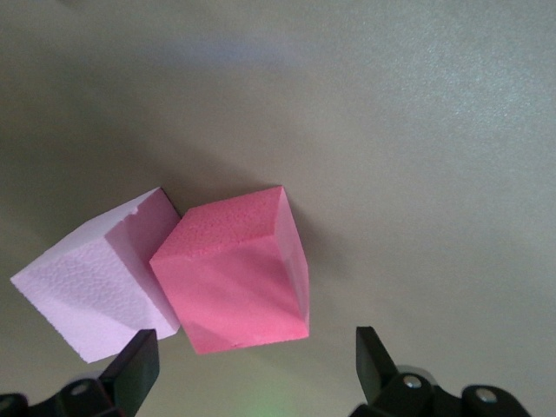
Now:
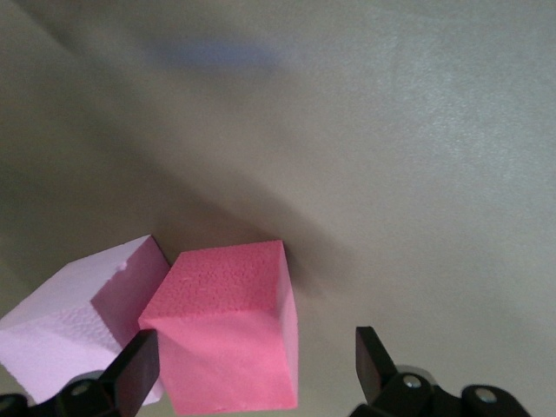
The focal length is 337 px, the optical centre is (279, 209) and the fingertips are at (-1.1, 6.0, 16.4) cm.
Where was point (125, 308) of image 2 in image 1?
[138, 248]
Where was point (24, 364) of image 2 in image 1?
[52, 303]
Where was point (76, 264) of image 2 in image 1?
[93, 220]
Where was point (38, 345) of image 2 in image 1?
[62, 283]
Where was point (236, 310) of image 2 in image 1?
[238, 242]
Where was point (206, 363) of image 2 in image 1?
[216, 297]
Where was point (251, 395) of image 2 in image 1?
[264, 328]
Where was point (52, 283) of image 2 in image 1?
[71, 235]
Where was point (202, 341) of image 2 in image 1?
[210, 275]
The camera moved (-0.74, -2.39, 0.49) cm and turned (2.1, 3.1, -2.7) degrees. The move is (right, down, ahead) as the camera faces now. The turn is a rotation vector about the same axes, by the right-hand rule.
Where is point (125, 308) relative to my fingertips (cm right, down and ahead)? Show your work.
Match in image 1: (138, 248)
Lens distortion: small
Corrected for the turn = (138, 248) rotated by (-2.1, -3.1, 2.7) degrees = (113, 254)
Shift in y = 254 - 308 = -54 px
Pixels from centre = 254 - 209 = 45 px
Depth = (focal length * move down - pixels from centre * move ahead) / shift = (337 * (-2.39) - 45 * 0.49) / (-54) = (-805.43 - 22.05) / (-54) = -827.48 / (-54) = 15.3 cm
Right of the camera = (x - centre x) * depth / focal length = (125 - 279) * 15.3 / 337 = -7.0 cm
Down from the camera = (y - centre y) * depth / focal length = (308 - 209) * 15.3 / 337 = 4.5 cm
Offset = (right, down, depth) - fingertips = (-7.0, 4.5, 15.3) - (-1.1, 6.0, 16.4) = (-5.9, -1.5, -1.1) cm
Between the fingers? no
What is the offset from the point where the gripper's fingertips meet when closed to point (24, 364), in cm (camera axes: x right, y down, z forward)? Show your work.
Match in image 1: (52, 303)
Lens distortion: small
Corrected for the turn = (52, 303) rotated by (-2.1, -3.1, 2.7) degrees = (17, 309)
Shift in y = 309 - 364 = -55 px
Pixels from centre = 309 - 209 = 100 px
Depth = (focal length * move down - pixels from centre * move ahead) / shift = (337 * (-2.39) - 100 * 0.49) / (-55) = (-805.43 - 49) / (-55) = -854.43 / (-55) = 15.5 cm
Right of the camera ~ -11.9 cm
Down from the camera ~ 7.2 cm
Offset = (right, down, depth) - fingertips = (-11.9, 7.2, 15.5) - (-1.1, 6.0, 16.4) = (-10.8, 1.2, -0.9) cm
Between the fingers? no
